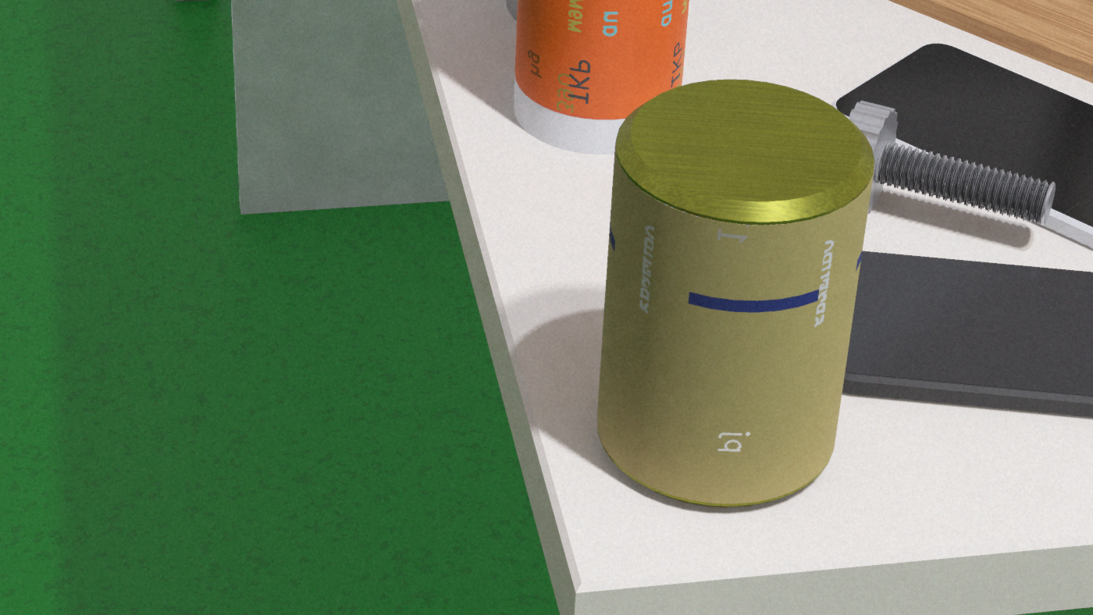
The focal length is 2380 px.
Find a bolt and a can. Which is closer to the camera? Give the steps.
Bolt: pixel (946, 172), depth ≈ 82.8 cm
Can: pixel (731, 289), depth ≈ 66.4 cm
Comparison: 66.4 < 82.8
Closer: can
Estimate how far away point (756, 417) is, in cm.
69.1
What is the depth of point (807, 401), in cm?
69.6
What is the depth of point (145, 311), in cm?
229.5
